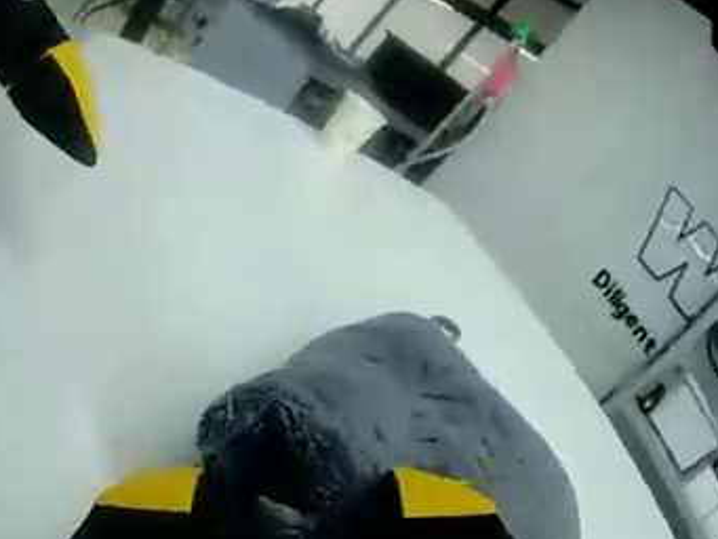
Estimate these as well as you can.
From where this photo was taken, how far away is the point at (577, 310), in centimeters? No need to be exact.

232 centimeters

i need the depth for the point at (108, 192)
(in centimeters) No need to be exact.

22 centimeters

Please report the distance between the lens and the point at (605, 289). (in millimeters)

2237 millimeters

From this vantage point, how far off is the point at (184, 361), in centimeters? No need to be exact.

18 centimeters

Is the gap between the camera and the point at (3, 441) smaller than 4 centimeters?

no

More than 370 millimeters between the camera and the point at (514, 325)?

yes

